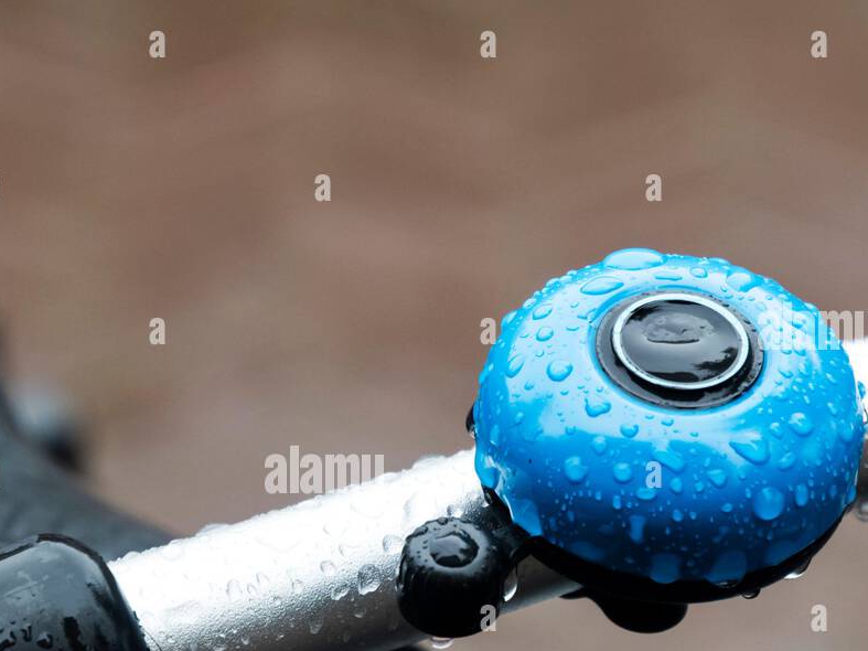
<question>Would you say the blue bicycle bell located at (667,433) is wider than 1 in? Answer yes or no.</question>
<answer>yes</answer>
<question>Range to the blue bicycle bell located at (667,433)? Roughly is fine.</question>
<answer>The blue bicycle bell located at (667,433) sits about 32 cm away.</answer>
